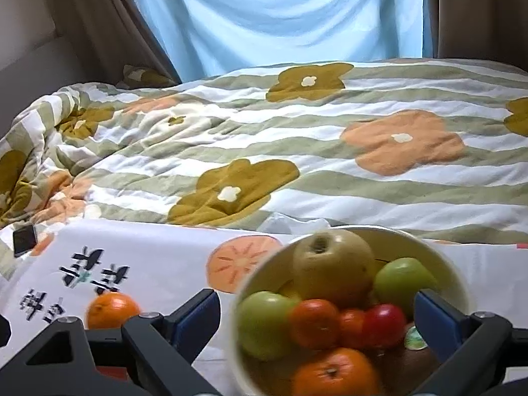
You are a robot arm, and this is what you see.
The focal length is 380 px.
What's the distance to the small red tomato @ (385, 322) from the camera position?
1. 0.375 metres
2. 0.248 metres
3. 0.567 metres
2.

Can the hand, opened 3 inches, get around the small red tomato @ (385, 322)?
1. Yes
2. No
1.

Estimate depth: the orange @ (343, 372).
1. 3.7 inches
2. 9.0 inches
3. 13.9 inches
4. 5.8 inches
2.

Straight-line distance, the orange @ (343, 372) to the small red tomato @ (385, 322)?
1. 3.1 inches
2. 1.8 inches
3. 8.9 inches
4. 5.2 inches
2.

